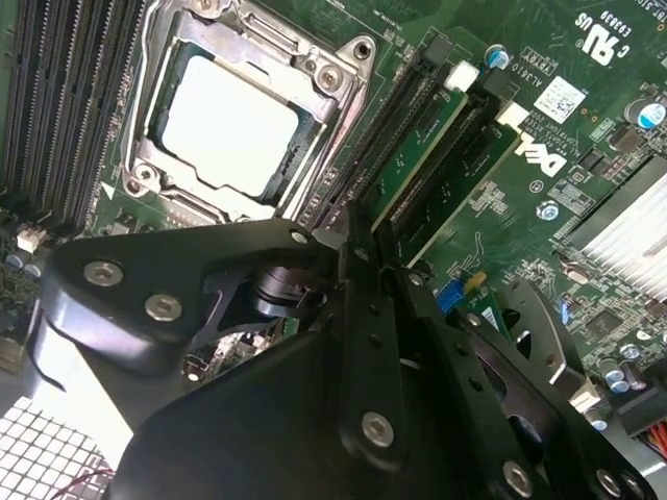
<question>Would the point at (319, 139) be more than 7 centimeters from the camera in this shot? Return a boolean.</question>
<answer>True</answer>
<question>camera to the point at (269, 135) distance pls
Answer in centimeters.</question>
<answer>About 15.1 centimeters.</answer>
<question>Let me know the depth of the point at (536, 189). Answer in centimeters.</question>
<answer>About 15.8 centimeters.</answer>
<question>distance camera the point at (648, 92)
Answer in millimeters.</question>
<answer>About 136 millimeters.</answer>
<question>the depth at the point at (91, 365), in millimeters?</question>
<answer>About 68 millimeters.</answer>
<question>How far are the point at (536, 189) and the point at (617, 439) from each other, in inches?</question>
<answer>About 5.9 inches.</answer>
